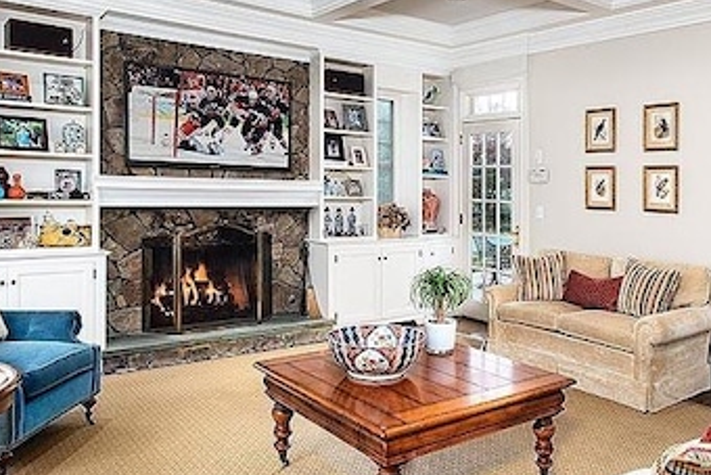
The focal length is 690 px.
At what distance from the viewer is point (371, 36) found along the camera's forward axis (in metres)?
6.26

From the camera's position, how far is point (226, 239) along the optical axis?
612 centimetres

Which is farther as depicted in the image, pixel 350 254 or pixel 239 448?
pixel 350 254

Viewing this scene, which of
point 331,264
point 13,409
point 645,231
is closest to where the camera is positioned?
point 13,409

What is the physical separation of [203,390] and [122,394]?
498mm

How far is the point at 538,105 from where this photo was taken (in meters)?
6.00

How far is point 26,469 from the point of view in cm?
351

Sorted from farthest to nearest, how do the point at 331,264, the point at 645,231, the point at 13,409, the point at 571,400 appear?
the point at 331,264
the point at 645,231
the point at 571,400
the point at 13,409

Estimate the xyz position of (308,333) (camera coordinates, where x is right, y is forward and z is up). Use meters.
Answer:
(-0.38, 6.04, -0.81)

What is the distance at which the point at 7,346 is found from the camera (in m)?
3.77

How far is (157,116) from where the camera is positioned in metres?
5.69

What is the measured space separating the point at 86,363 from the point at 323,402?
159 centimetres

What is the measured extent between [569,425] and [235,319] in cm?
324

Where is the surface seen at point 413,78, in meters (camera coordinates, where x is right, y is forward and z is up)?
(0.57, 6.66, 1.56)

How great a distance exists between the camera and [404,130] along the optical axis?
266 inches

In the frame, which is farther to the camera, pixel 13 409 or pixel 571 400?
pixel 571 400

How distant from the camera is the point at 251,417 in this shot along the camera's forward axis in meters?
4.18

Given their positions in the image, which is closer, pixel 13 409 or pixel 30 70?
pixel 13 409

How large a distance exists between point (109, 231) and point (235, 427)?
2.31 m

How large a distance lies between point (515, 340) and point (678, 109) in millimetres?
2098

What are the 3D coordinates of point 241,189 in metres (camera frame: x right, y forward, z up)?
(-0.92, 5.86, 0.41)

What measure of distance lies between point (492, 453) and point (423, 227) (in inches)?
143

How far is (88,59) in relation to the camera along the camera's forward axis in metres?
5.24
